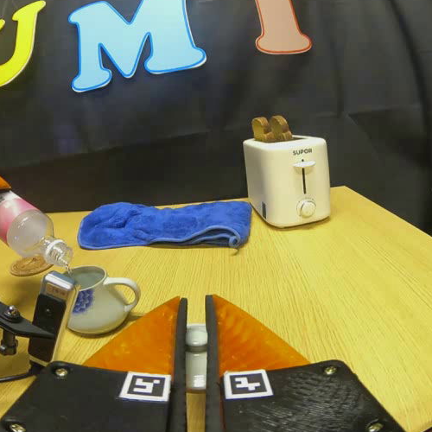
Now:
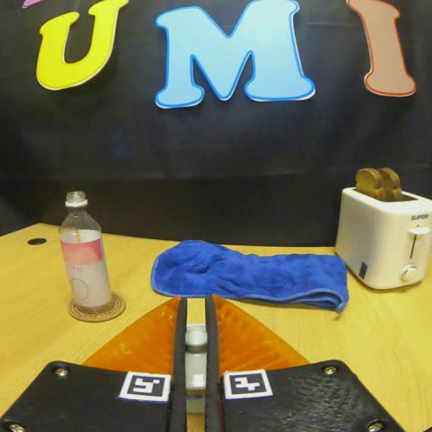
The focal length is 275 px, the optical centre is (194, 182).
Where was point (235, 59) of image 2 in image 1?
[135, 41]
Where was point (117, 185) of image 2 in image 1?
[48, 165]
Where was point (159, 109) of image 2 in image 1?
[76, 93]
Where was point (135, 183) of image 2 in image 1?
[63, 162]
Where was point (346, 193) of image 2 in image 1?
[246, 143]
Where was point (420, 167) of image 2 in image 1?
[325, 115]
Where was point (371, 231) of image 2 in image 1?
[262, 172]
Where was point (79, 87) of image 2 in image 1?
[8, 85]
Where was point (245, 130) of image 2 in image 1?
[150, 100]
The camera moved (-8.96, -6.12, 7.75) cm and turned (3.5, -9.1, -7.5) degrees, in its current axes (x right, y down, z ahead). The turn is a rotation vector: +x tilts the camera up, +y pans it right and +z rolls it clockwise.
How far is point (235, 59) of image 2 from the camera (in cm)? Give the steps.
Match in image 1: (135, 41)
Lens distortion: too large to triangulate
Depth by eye ~ 55.2 cm
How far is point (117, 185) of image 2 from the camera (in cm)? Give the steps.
Match in image 1: (48, 165)
Lens distortion: too large to triangulate
Depth by eye ~ 67.4 cm
